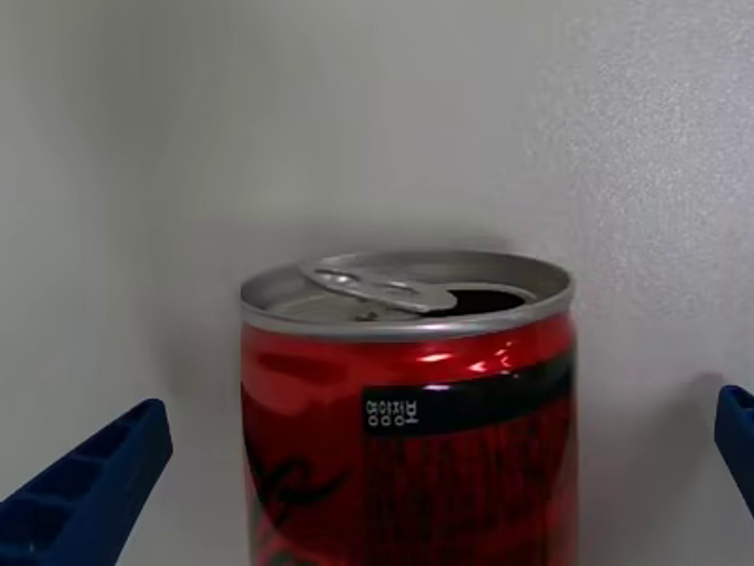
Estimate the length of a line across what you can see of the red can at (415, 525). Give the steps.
True size ≈ 4.8 cm
Edge pixels: (249, 525), (574, 525)
Apparent size = 574 − 249 = 325 px
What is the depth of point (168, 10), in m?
0.14
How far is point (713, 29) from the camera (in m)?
0.13
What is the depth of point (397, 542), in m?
0.10
